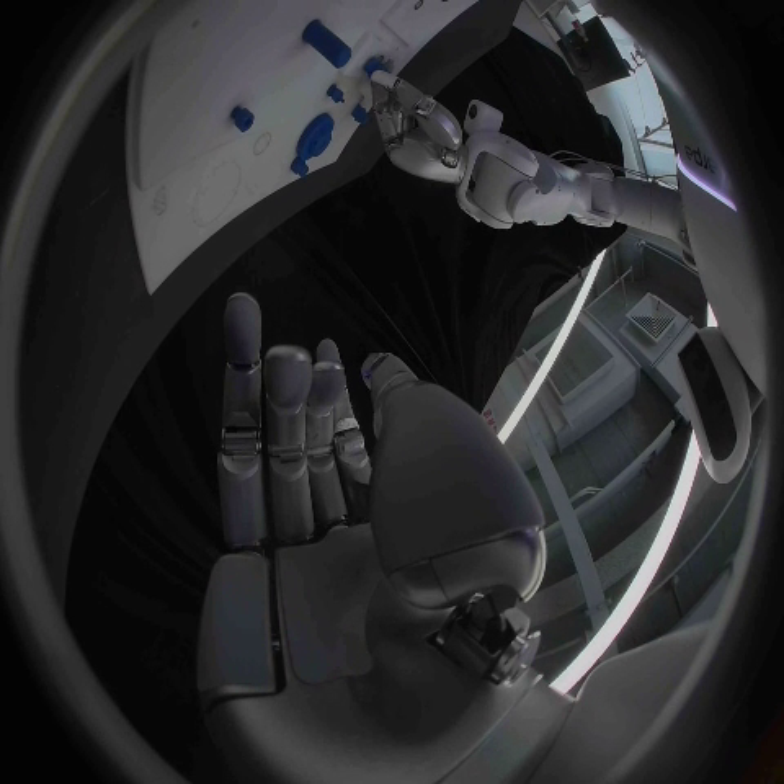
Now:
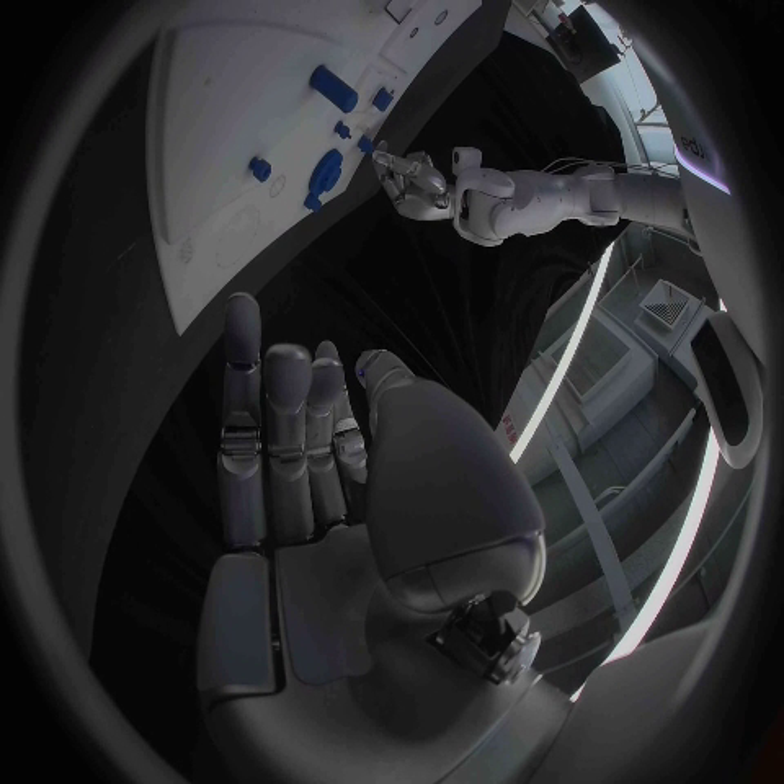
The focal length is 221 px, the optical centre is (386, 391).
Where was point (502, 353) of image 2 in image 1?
[486, 346]
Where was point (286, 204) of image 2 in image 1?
[271, 165]
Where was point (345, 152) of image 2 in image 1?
[337, 118]
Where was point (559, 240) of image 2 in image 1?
[549, 241]
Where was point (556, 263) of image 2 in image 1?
[546, 263]
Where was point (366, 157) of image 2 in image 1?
[360, 127]
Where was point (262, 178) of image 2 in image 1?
[243, 128]
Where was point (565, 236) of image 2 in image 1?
[560, 235]
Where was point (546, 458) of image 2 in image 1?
[524, 454]
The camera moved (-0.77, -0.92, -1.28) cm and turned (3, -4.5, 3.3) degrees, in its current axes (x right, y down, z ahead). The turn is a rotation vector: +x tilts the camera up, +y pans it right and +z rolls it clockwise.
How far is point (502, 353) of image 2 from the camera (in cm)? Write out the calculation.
Same point in image 1: (486, 346)
Lens distortion: too large to triangulate
Depth by eye ≈ 131.2 cm
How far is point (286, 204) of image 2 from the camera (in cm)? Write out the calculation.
Same point in image 1: (271, 165)
Lens distortion: too large to triangulate
Depth by eye ≈ 23.2 cm
